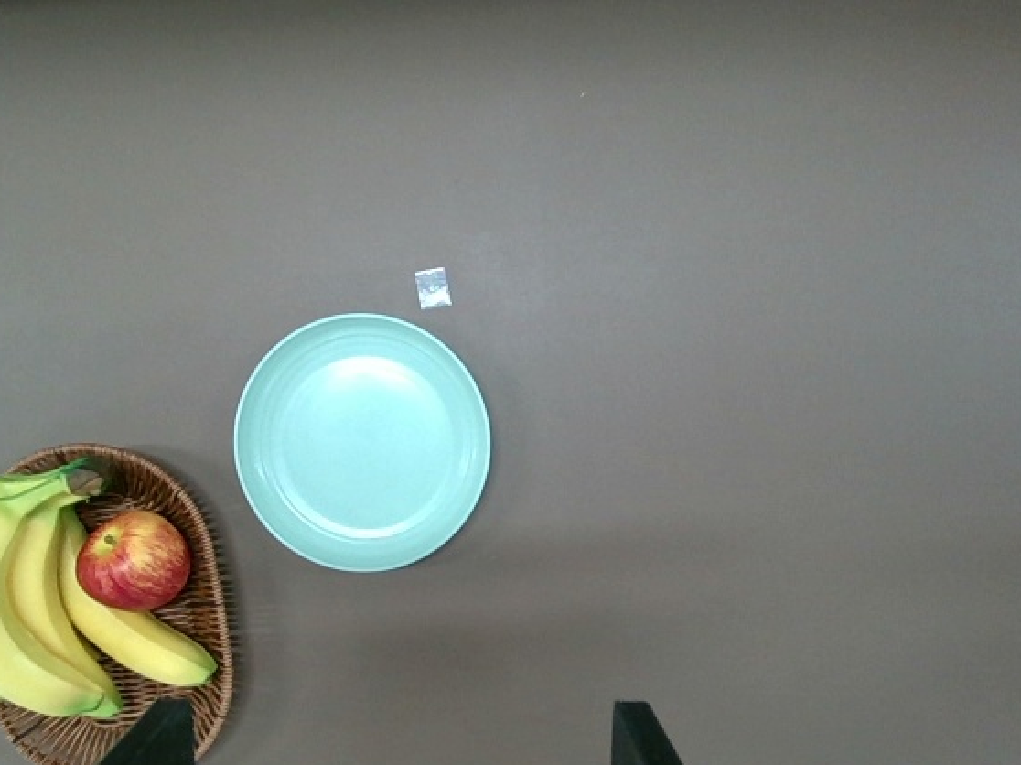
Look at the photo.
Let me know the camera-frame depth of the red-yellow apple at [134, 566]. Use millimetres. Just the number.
513
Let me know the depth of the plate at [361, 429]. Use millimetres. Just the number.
559
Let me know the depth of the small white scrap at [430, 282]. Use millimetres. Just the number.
555
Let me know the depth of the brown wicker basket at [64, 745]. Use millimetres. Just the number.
585
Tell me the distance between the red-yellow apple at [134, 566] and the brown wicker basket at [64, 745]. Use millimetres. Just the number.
200
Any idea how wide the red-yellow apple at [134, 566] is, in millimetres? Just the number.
74
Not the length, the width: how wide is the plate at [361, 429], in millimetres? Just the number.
197
